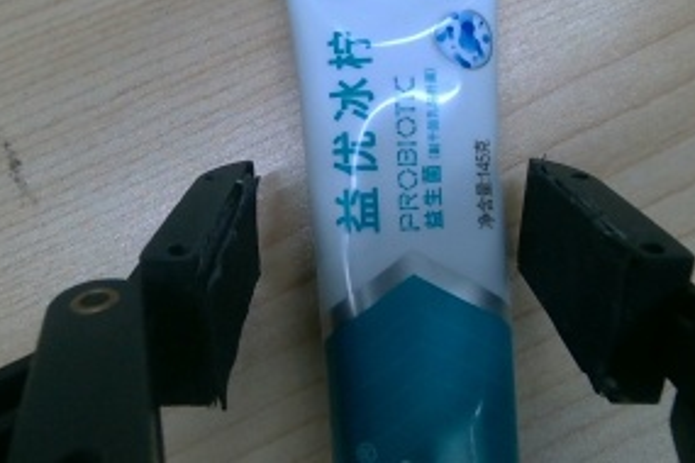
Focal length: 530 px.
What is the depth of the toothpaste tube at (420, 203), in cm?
9.8
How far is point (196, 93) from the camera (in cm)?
11.7
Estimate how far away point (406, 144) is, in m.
0.097
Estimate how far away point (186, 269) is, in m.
0.065
